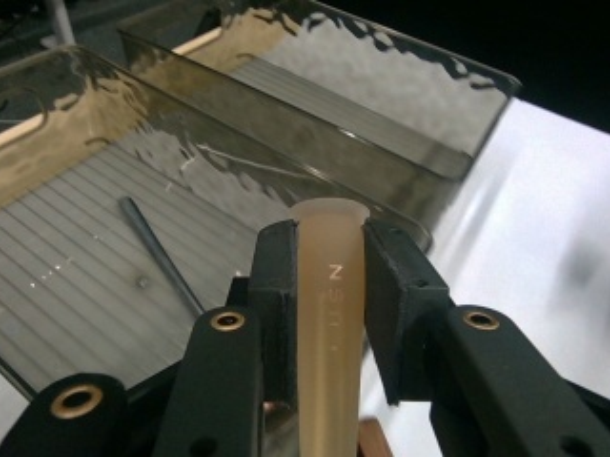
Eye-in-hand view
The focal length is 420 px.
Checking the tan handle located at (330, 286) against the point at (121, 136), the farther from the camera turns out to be the point at (121, 136).
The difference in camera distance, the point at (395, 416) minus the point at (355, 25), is -5 in.
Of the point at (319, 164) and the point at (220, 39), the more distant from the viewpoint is the point at (220, 39).
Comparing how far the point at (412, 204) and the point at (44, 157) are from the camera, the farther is the point at (44, 157).
